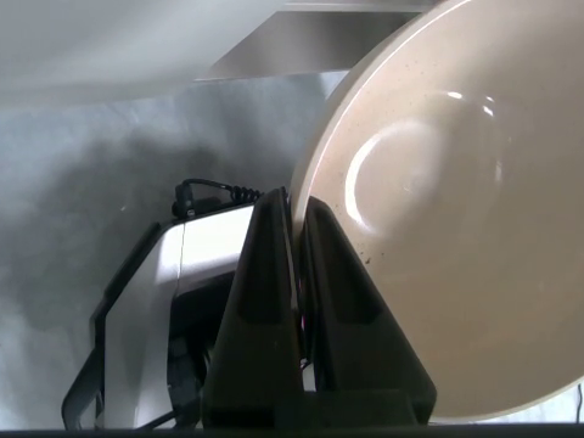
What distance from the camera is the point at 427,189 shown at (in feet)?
0.556

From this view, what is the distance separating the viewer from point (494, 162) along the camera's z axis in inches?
6.66

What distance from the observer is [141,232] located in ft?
2.393

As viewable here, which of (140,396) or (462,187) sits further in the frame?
(140,396)

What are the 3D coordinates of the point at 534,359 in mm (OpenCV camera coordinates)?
(92, 54, 156)

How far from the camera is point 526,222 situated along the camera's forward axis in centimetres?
17.0

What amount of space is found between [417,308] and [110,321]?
462 mm

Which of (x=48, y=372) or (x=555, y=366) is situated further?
(x=48, y=372)

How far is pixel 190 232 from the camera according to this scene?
0.539 metres

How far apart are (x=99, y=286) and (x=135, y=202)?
0.551 ft

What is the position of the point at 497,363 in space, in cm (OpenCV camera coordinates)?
(7.9, 5.6, 15.7)

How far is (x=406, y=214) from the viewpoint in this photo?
169 mm

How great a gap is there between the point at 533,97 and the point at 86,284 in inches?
28.70

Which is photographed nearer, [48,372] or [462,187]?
[462,187]

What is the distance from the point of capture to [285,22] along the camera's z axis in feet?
2.214

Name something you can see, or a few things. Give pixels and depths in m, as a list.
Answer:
- large bowl (483, 195): 0.172 m

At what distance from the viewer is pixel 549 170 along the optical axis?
0.540ft

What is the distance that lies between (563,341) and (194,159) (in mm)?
687
